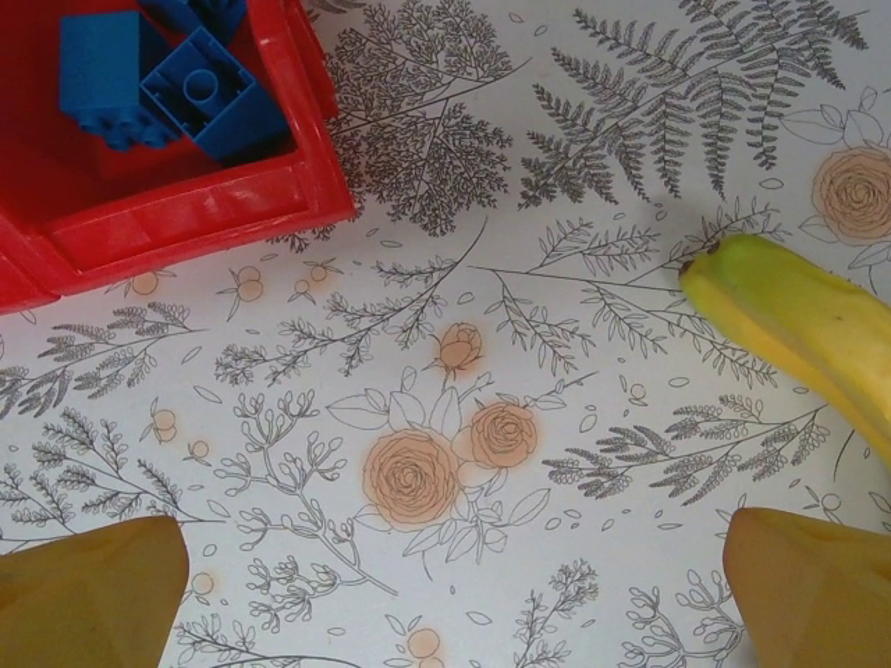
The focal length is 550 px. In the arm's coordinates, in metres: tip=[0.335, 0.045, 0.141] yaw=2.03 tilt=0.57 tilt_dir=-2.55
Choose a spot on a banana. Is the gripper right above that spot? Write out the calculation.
Banana: pixel (801, 320)
Where the gripper would land: (480, 460)
Offset right in the image ≈ 0.100 m
Offset up in the image ≈ 0.047 m
Image right, in the arm's axes = (cos(yaw), sin(yaw)) = (cos(2.03), sin(2.03)) = (-0.443, 0.896)
Image up, in the arm's axes = (-sin(yaw), cos(yaw)) = (-0.896, -0.443)
Move = offset right × image right + offset up × image up = 0.100 × (-0.443, 0.896) + 0.047 × (-0.896, -0.443) = (-0.086, 0.069) m
New position = tip + move = (0.335, 0.045) + (-0.086, 0.069) = (0.249, 0.114) m
Distance to move = √((-0.086)² + 0.069²) = 0.110 m
Lined up (within 0.02 m)? 0.110 ≥ 0.02, so no
